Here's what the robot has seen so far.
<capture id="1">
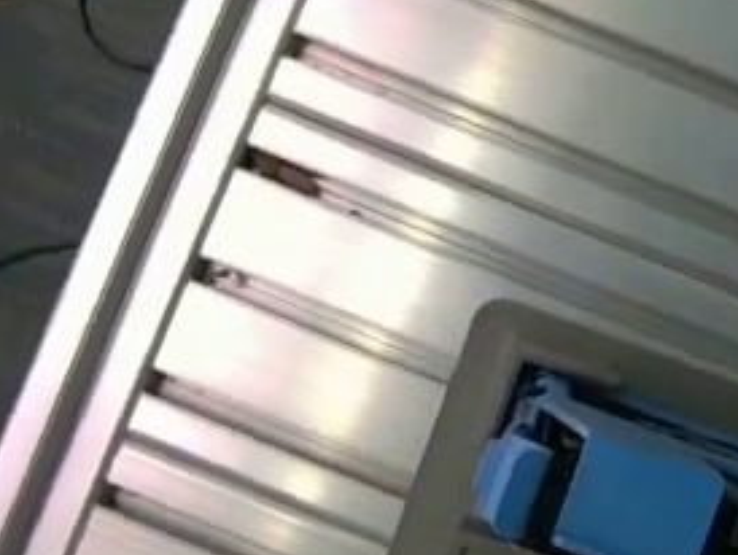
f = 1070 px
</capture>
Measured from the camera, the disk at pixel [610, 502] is 18.8cm away.
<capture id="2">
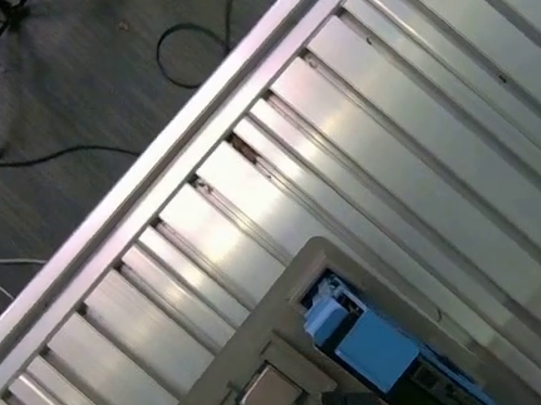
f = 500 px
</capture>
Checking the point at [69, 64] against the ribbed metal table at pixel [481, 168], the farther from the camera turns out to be the point at [69, 64].
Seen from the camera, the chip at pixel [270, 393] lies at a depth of 32.8cm.
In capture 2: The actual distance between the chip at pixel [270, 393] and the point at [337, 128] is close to 18.9cm.
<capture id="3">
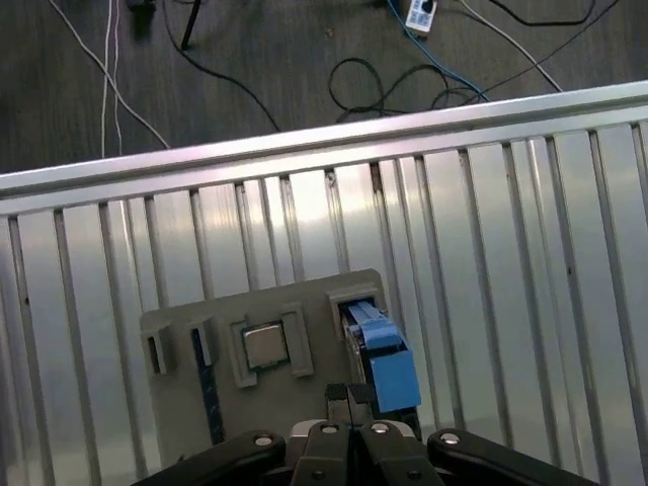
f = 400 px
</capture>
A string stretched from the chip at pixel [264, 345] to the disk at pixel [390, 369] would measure 16.2cm.
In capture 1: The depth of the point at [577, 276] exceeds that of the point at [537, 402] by 12.4cm.
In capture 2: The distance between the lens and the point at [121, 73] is 124.5cm.
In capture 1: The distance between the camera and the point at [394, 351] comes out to 35.8cm.
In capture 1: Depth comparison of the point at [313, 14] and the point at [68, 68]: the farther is the point at [68, 68].
